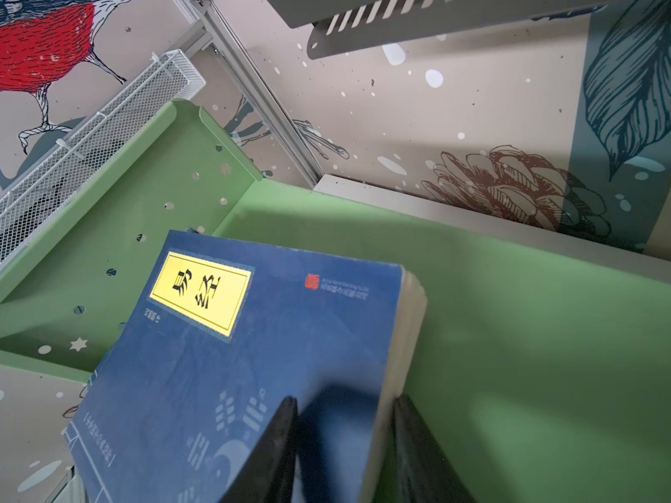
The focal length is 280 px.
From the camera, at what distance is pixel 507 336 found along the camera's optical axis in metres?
0.102

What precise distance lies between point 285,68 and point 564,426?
589mm

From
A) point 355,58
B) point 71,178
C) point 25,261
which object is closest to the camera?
point 25,261

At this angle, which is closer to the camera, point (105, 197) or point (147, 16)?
point (105, 197)

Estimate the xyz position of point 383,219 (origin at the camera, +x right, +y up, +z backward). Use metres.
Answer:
(0.028, 0.017, -0.162)

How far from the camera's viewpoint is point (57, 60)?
430 mm

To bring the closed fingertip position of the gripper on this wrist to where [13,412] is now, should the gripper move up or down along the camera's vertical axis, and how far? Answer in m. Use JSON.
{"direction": "down", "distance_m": 0.218}

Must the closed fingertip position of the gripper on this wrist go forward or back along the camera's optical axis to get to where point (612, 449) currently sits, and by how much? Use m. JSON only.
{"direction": "back", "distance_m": 0.019}

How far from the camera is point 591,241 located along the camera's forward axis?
0.369 meters

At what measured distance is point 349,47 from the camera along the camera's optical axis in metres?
0.189

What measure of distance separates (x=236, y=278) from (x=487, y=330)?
116 millimetres

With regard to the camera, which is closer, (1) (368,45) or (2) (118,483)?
(2) (118,483)

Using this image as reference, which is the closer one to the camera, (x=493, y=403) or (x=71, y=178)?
(x=493, y=403)

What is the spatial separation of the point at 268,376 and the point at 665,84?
1.175 ft

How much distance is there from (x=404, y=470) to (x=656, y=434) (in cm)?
6.9

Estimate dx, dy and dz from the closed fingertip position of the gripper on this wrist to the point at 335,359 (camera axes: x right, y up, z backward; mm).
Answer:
(-2, 15, 0)

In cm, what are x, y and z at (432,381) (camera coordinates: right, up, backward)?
(3.7, -4.7, -10.8)

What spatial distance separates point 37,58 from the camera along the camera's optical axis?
41.8 centimetres

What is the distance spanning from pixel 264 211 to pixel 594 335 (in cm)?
20.8

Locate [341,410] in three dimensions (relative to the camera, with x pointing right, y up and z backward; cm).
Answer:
(0.2, -4.5, -8.7)

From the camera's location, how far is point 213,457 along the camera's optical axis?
109 millimetres

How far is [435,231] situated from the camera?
0.140 metres

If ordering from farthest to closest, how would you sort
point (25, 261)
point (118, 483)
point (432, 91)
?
point (432, 91)
point (25, 261)
point (118, 483)

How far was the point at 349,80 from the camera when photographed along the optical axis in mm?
443

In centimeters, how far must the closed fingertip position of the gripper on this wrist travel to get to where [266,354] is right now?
3.6

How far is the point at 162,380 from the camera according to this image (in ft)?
0.487

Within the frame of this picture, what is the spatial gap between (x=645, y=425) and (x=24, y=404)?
821mm
